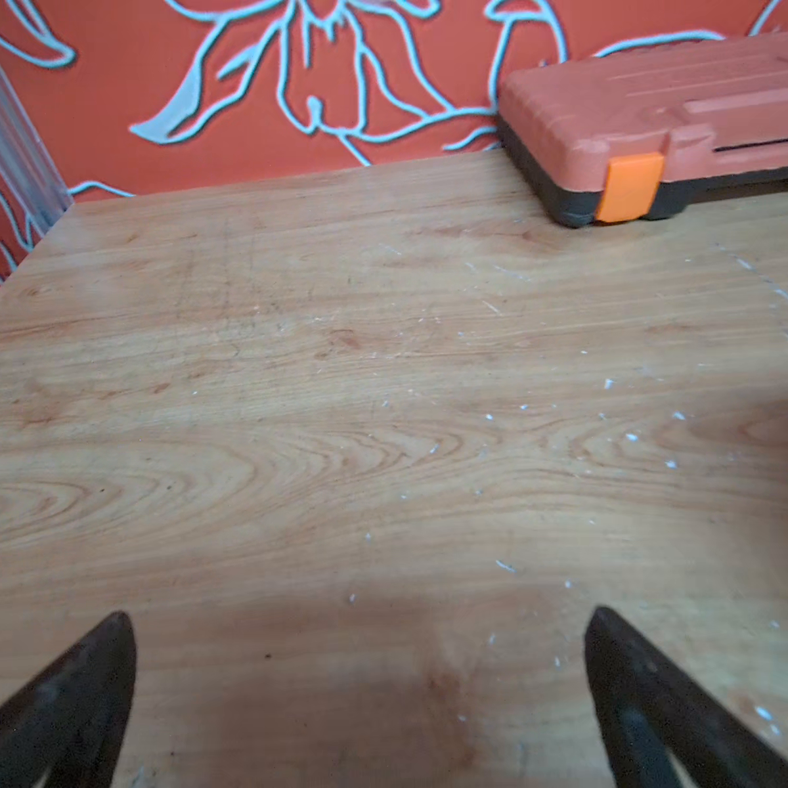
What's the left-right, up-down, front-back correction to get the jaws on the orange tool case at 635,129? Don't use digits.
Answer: eighteen centimetres right; ten centimetres up; twenty-six centimetres forward
